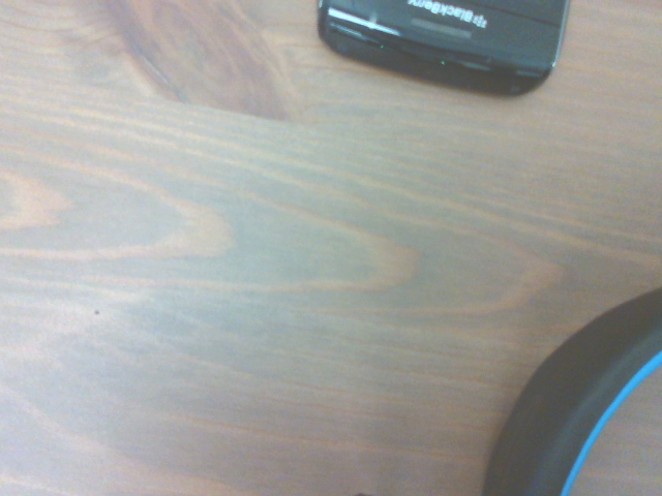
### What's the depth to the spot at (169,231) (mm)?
Roughly 152 millimetres.

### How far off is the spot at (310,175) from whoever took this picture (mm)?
Maybe 156 millimetres.

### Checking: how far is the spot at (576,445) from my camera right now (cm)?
I'd estimate 12.7 centimetres.

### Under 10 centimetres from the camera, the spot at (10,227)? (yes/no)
no

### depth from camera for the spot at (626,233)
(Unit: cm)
Roughly 16.3 centimetres from the viewpoint.

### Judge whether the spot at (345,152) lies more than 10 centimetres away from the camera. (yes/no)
yes

